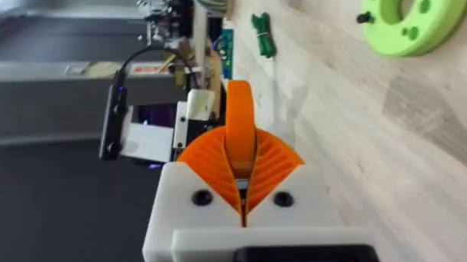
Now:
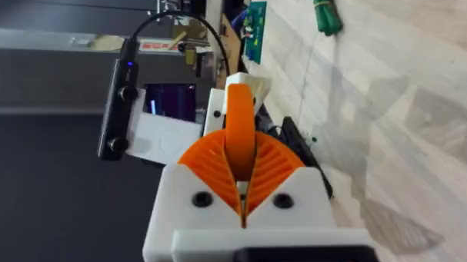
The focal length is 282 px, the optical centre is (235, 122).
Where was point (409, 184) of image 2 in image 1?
[313, 157]
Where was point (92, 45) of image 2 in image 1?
[86, 72]
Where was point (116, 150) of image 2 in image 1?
[113, 151]
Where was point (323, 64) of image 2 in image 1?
[268, 79]
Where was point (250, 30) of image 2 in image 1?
[223, 52]
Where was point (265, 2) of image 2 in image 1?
[232, 30]
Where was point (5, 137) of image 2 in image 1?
[4, 165]
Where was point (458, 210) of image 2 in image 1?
[333, 168]
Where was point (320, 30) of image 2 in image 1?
[262, 54]
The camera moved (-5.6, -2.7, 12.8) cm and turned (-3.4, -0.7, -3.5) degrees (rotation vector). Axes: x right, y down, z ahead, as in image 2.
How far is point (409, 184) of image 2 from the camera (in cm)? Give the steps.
Same point in image 1: (313, 157)
Lens distortion: small
With the camera's turn undone = (313, 157) rotated by (3.4, 0.7, 3.5) degrees = (314, 145)
Parallax in x = 314 - 409 = -95 px
Pixels from centre = 314 - 235 = 79 px
Depth = (focal length × move right - pixels from centre × move ahead) / parallax = (282 × (-5.6) - 79 × 12.8) / (-95) = (-1579.2 - 1011.2) / (-95) = -2590.4 / (-95) = 27.3 cm
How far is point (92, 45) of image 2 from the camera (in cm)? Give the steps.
Same point in image 1: (86, 72)
Lens distortion: small
With the camera's turn undone = (86, 72) rotated by (3.4, 0.7, 3.5) degrees = (92, 46)
Parallax in y = 46 - 45 = 1 px, too small to triangulate
Depth ≈ 329.4 cm
